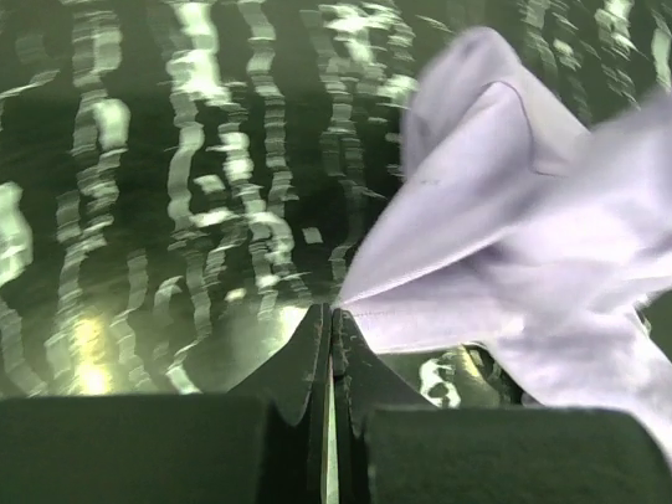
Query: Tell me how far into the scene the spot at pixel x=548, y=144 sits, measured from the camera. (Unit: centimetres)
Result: 21.1
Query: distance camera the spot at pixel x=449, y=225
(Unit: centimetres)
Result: 18.5
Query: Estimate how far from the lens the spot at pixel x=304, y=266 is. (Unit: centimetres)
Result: 30.0
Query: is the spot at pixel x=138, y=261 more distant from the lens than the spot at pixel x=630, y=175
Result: Yes.
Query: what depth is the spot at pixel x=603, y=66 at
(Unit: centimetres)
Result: 36.5
